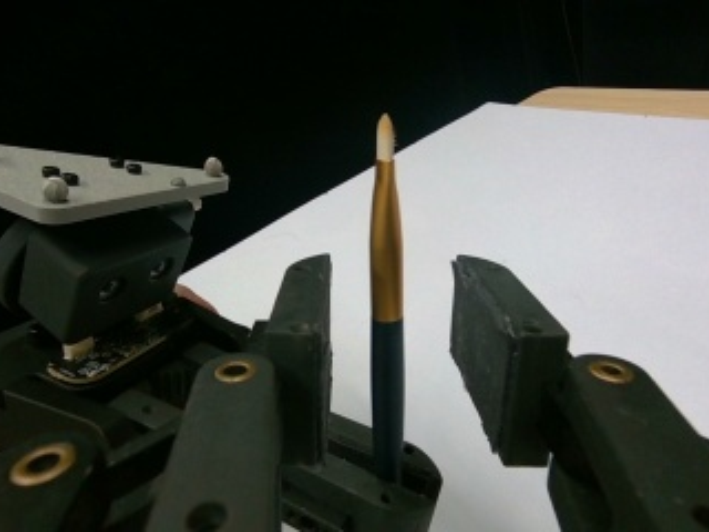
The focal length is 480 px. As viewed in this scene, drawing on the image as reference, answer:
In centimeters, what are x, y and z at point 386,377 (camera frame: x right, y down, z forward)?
(0.8, 2.6, 11.3)

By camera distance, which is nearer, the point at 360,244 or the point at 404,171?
the point at 360,244

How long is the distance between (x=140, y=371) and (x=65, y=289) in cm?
3.7

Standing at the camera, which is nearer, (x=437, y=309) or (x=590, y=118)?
(x=437, y=309)

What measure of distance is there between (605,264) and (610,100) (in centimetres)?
32.9

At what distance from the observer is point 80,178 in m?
0.123

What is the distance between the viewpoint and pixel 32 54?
2.859 feet

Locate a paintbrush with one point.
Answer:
[386,300]

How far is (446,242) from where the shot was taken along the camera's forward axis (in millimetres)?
376

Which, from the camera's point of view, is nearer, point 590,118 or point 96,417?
point 96,417

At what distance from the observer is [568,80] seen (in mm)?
1433

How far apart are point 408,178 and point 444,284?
0.194 m

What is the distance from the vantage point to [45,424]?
0.122 m

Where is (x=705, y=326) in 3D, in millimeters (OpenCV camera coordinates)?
(172, 30, 234)

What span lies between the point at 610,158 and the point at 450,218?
0.456 ft

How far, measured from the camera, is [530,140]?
47.1cm

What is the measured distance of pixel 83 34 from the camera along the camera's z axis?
910 millimetres

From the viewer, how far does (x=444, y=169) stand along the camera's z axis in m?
0.483
